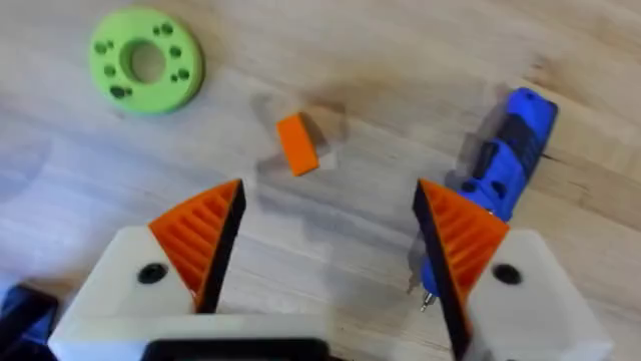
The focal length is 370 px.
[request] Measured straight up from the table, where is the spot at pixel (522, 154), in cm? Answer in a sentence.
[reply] Measured up from the table, the spot at pixel (522, 154) is at 3.7 centimeters.
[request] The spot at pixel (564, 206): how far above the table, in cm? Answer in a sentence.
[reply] The spot at pixel (564, 206) is 0.0 centimeters above the table.
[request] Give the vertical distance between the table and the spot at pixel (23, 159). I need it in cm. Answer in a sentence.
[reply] Relative to the table, the height of the spot at pixel (23, 159) is 0.0 centimeters.
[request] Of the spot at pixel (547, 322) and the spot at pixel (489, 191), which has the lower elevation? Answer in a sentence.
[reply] The one that's lower is the spot at pixel (489, 191).
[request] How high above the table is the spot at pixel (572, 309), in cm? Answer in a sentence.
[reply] Measured up from the table, the spot at pixel (572, 309) is at 27.1 centimeters.
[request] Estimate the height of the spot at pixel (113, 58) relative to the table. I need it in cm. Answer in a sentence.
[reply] Measured up from the table, the spot at pixel (113, 58) is at 2.0 centimeters.
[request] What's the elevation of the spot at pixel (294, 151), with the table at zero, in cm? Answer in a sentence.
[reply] Relative to the table, the height of the spot at pixel (294, 151) is 7.5 centimeters.
